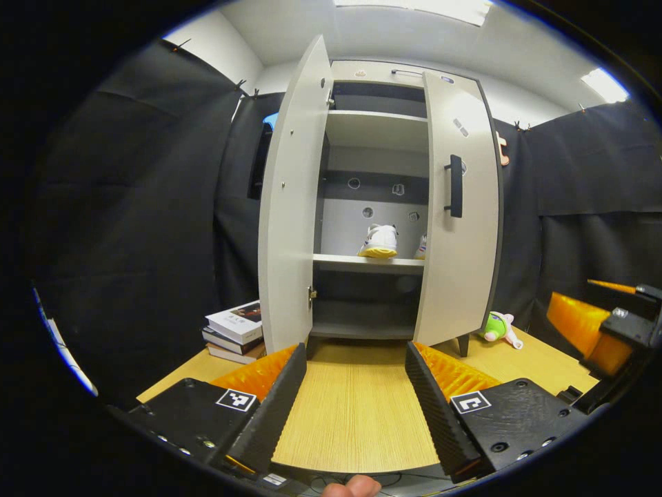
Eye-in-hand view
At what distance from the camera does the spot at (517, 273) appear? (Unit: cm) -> about 85.3 cm
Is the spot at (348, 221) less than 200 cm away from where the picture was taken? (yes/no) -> yes
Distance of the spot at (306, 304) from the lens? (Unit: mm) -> about 463 mm
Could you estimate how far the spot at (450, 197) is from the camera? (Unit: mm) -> about 366 mm
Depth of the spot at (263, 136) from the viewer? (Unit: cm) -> about 28.4 cm
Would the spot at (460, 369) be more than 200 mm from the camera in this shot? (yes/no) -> no
